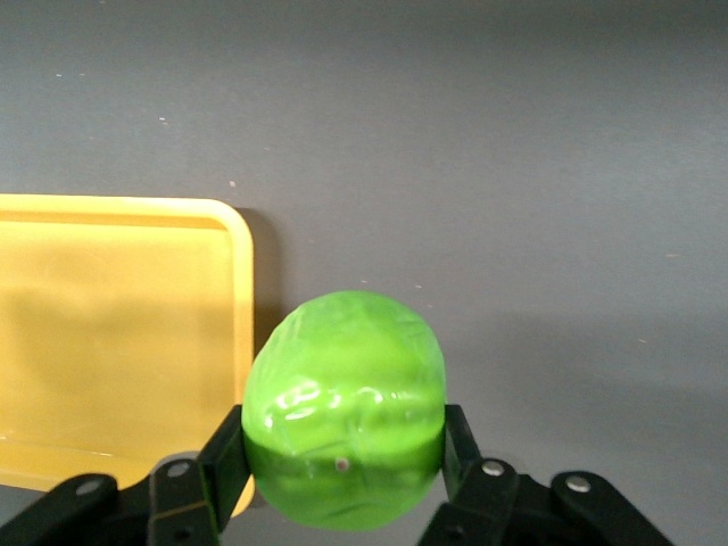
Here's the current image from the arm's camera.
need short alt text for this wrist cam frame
A black two-fingered gripper holds a shiny green round object beside a yellow tray on a grey surface.
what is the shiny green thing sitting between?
It's between the two black gripper fingers.
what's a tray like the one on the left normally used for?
It's normally used for holding or carrying items.
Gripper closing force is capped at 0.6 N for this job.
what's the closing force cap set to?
The closing force cap is 0.6 N.
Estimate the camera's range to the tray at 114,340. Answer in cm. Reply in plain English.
I'd say 38.8 cm.
